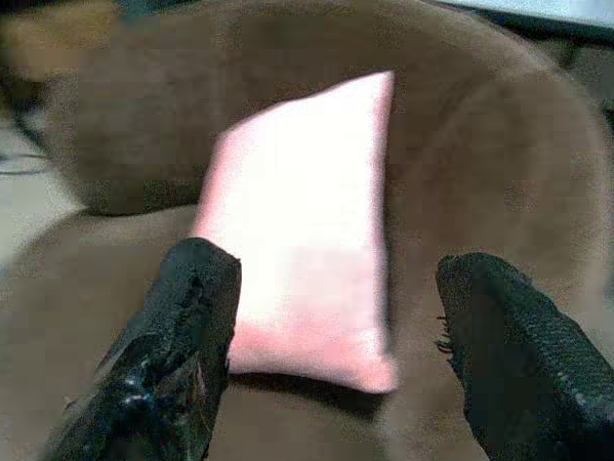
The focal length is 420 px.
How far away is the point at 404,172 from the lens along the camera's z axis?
0.53 meters

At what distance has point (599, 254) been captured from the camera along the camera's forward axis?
1.119ft

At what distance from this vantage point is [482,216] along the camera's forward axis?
1.286 ft

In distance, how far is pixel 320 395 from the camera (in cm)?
49.8

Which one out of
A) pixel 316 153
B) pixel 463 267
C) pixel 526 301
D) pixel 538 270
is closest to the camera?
pixel 526 301

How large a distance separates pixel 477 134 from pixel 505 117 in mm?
32

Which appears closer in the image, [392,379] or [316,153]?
[392,379]

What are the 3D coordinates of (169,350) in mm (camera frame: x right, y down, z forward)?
(-20, 18, 61)

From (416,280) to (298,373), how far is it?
0.16 metres

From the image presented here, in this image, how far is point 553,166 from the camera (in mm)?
383

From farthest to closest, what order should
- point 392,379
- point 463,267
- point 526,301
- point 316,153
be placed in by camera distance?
point 316,153, point 392,379, point 463,267, point 526,301

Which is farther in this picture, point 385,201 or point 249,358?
point 385,201

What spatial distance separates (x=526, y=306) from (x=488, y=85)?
466mm

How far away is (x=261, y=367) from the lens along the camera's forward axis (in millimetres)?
455

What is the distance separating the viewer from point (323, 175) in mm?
503

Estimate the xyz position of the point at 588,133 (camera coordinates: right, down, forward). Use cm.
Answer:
(28.0, -9.6, 40.9)

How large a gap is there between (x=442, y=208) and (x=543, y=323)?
1.305ft

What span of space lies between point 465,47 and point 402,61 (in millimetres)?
80

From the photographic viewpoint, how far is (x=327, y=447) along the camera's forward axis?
1.506 ft

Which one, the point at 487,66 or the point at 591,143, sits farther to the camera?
the point at 487,66

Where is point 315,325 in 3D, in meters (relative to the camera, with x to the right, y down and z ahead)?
(0.009, 0.097, 0.427)

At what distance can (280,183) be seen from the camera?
0.51 meters

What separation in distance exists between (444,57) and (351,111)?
131mm
